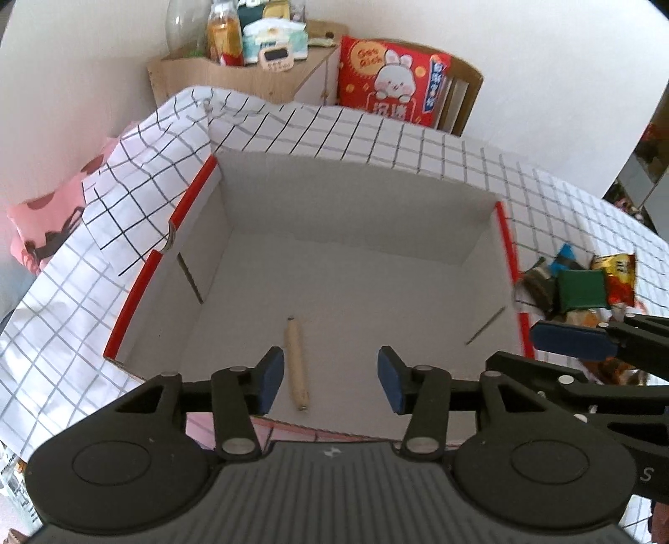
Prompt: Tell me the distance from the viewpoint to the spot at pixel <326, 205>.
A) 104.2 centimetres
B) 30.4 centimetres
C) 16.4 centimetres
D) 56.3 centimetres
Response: B

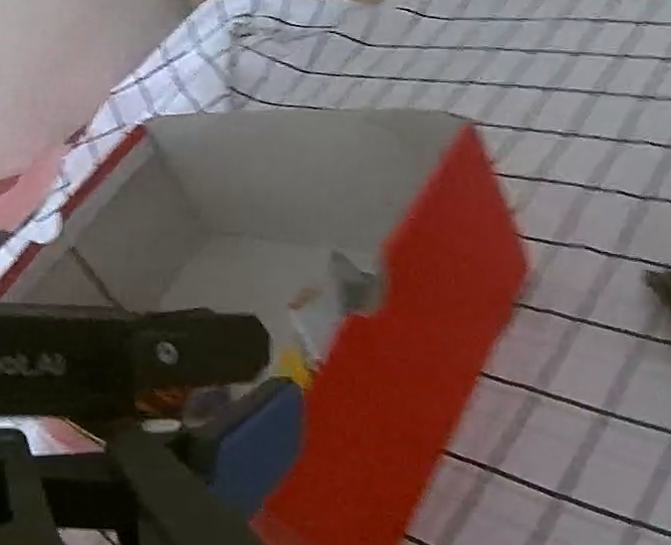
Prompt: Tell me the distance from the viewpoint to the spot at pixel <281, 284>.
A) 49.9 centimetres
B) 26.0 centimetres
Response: A

